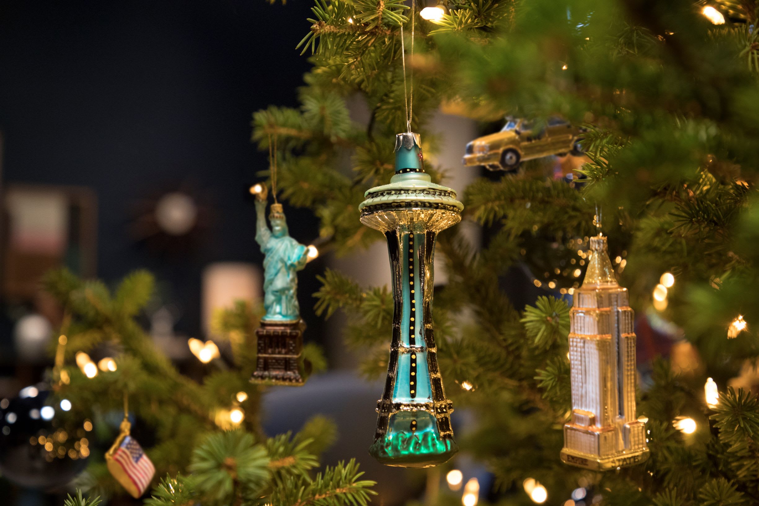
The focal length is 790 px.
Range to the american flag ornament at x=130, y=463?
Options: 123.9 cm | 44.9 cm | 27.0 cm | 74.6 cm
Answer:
44.9 cm
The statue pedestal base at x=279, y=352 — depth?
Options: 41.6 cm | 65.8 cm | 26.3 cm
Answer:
41.6 cm
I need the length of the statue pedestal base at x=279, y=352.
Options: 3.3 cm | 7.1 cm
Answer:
3.3 cm
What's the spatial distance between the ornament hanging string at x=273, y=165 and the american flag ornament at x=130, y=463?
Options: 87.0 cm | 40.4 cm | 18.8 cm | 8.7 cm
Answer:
18.8 cm
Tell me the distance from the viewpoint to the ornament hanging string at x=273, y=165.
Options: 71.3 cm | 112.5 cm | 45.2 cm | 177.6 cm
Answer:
45.2 cm
